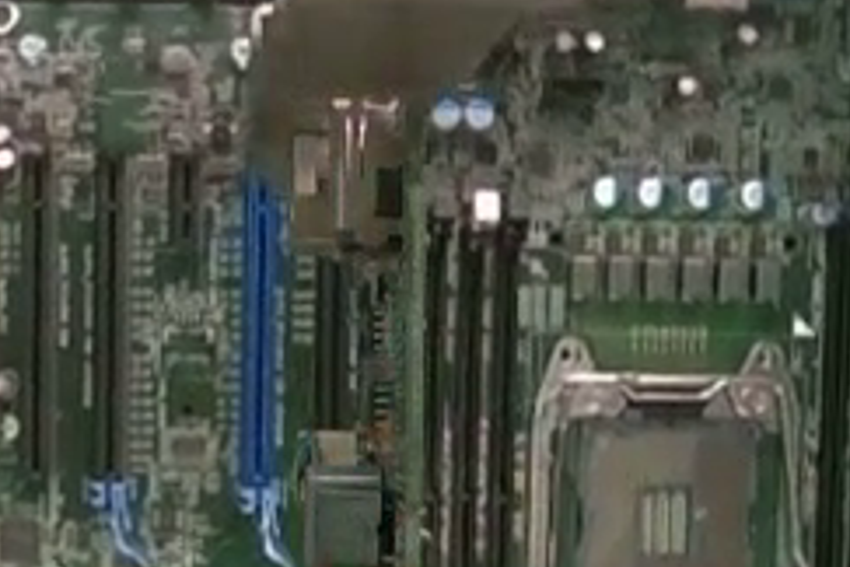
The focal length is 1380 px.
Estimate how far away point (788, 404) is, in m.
0.390
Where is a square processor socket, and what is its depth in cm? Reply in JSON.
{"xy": [655, 495], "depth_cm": 39.0}
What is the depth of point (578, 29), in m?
0.380
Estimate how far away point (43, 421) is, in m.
0.386
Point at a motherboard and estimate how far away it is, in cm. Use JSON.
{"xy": [655, 330], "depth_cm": 38.8}
